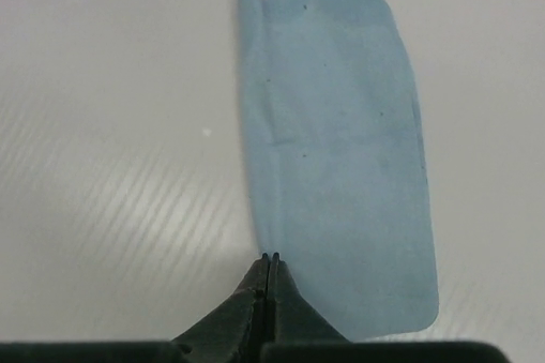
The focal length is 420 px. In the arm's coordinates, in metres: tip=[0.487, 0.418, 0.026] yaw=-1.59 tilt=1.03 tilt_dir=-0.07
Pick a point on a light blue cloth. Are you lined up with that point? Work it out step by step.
Light blue cloth: at (331, 117)
Going straight down, the gripper lands at: (270, 271)
Offset right in the picture ≈ 0.023 m
Offset up in the picture ≈ 0.056 m
Picture right, in the arm's axes = (cos(yaw), sin(yaw)) = (cos(-1.59), sin(-1.59)) = (-0.019, -1.000)
Picture up, in the arm's axes = (-sin(yaw), cos(yaw)) = (1.000, -0.019)
Move = offset right × picture right + offset up × picture up = 0.023 × (-0.019, -1.000) + 0.056 × (1.000, -0.019) = (0.056, -0.024) m
Goal = tip + move = (0.487, 0.418) + (0.056, -0.024) = (0.543, 0.394) m
Length of the move = √(0.056² + (-0.024)²) = 0.061 m
Lined up (within 0.02 m)? 0.061 ≥ 0.02, so no
